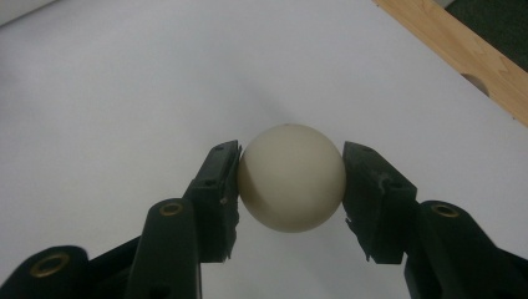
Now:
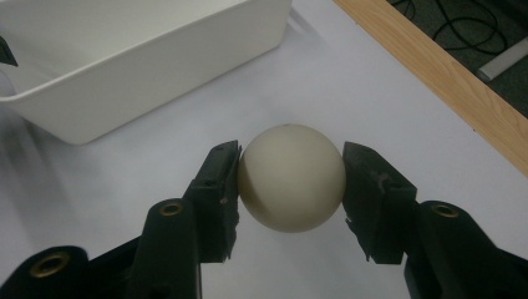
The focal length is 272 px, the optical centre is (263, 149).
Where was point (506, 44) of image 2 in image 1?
out of view
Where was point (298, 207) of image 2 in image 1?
moved
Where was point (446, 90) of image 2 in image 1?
out of view
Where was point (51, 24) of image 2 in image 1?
out of view
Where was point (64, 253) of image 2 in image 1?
on the gripper
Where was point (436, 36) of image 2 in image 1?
out of view
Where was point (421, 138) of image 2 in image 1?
[328, 15]
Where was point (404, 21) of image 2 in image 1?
out of view
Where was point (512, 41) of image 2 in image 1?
out of view
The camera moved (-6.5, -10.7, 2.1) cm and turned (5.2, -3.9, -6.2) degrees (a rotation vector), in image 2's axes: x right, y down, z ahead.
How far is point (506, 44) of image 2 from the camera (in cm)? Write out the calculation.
In image 1: out of view, so can't triangulate
Depth by eye ≈ 125.1 cm
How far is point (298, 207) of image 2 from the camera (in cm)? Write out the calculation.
In image 1: it moved, so can't triangulate
Depth by eye ≈ 8.7 cm
